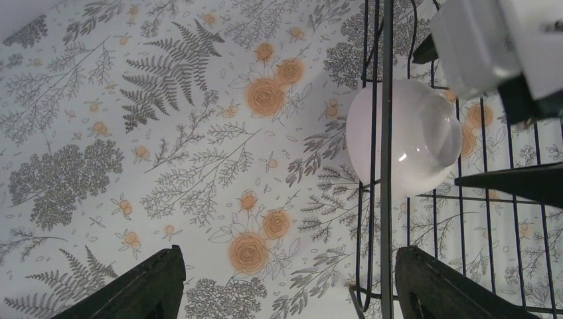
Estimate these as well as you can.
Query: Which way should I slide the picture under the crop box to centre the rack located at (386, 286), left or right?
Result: left
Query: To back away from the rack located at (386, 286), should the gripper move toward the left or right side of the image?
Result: left
